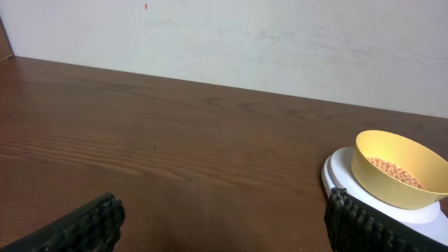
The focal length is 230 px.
the white scale near column 425, row 220 side relative to gripper (left/right):
Right
the bowl near column 381, row 144 left-right relation to gripper:
Right
the white scale near column 425, row 220 up/down offset (gripper frame):
15 centimetres down
distance camera to the bowl near column 381, row 144:
34 centimetres
